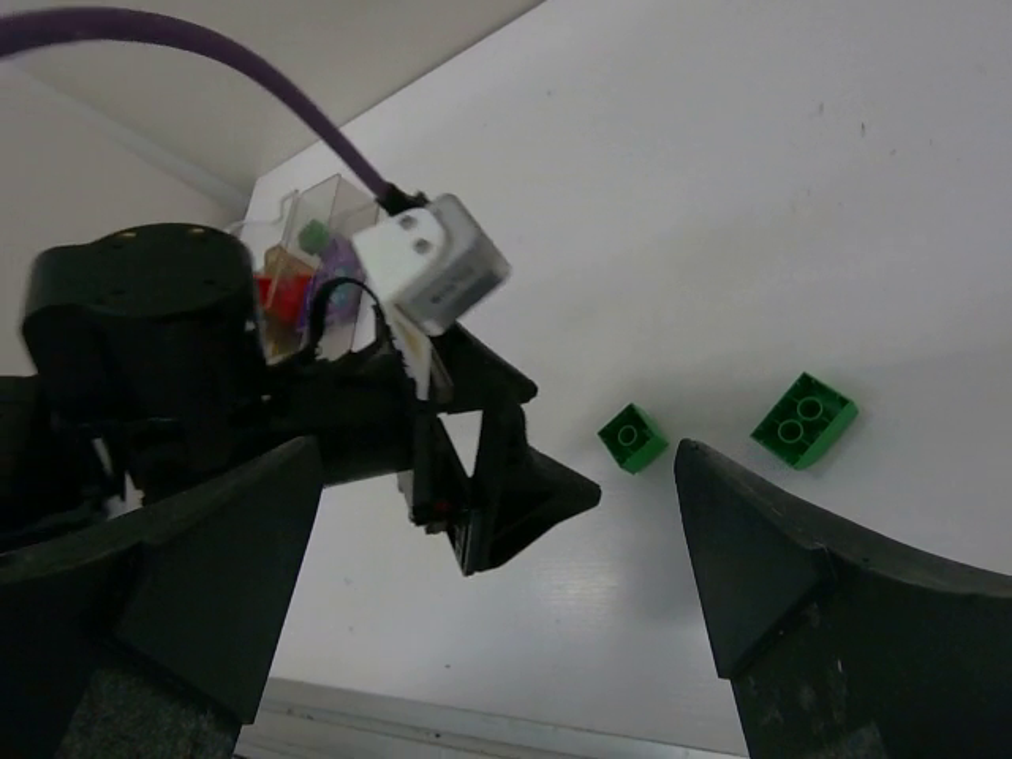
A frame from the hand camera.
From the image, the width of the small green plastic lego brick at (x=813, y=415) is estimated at 4.8cm.
